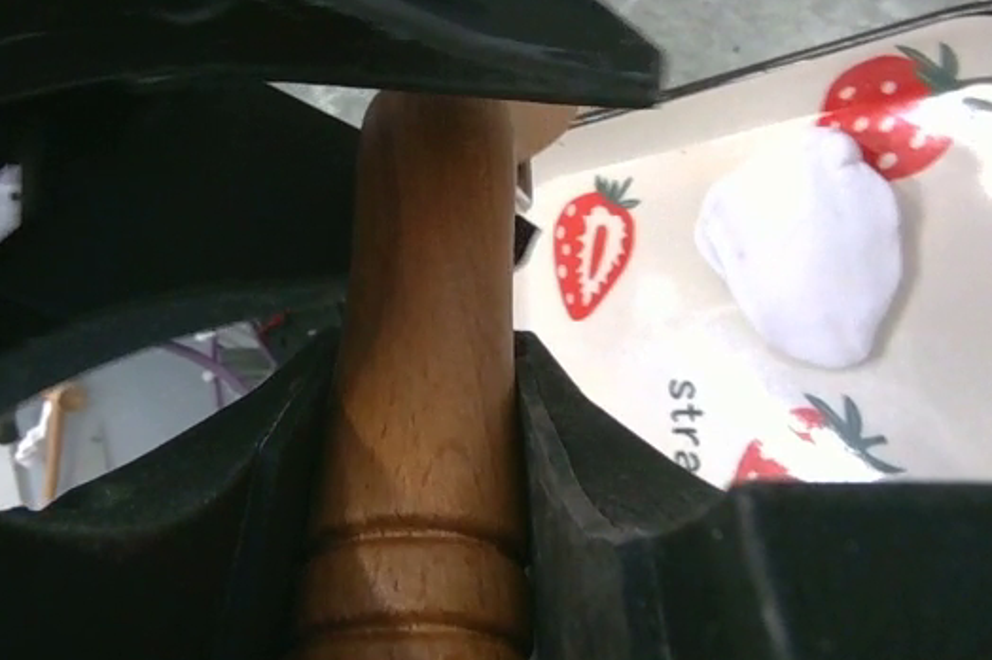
In a horizontally mirrored copy of this shot, the rolling pin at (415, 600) sits on which side of the dough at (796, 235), right or left?
Answer: right
Counting the dough and the rolling pin, how many lie further right in the image than the rolling pin: none or one?
Answer: one
If the true camera distance of the rolling pin were mistakenly recorded as the distance of the dough, would the recorded value for the dough be too low or too high?
Answer: too low
If the picture were mirrored top-to-bottom, would the dough then sit nearer the bottom edge than the rolling pin?
Answer: yes
